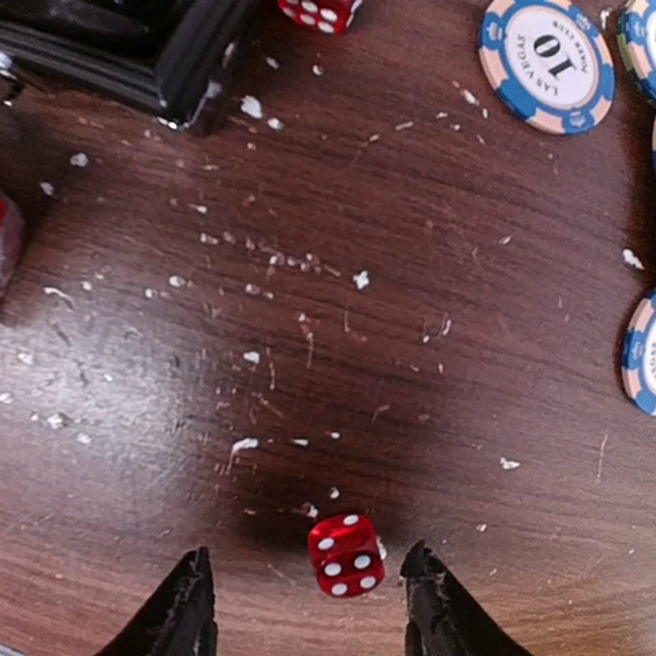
Question: aligned with the red dice at (342, 543) within 1.9 cm?
(a) No
(b) Yes
Answer: b

Question: What is the distance between the camera and the red dice at (342, 543)?
(a) 9.8 cm
(b) 6.5 cm
Answer: a

